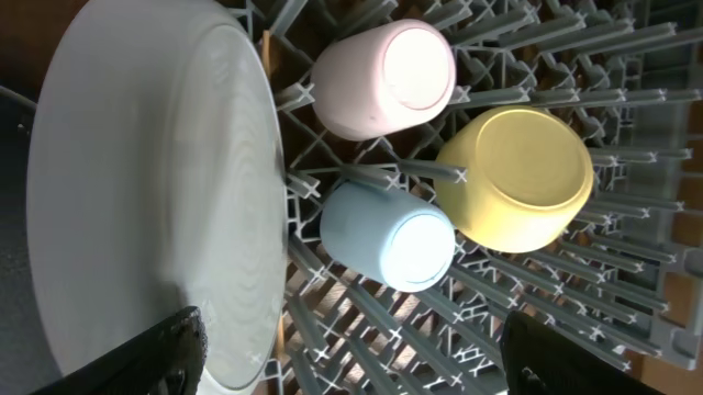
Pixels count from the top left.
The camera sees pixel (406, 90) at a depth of 198 mm.
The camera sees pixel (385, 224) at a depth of 217 mm.
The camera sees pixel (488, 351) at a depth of 306 mm.
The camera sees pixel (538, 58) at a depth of 349 mm.
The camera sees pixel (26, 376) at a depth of 246 mm.
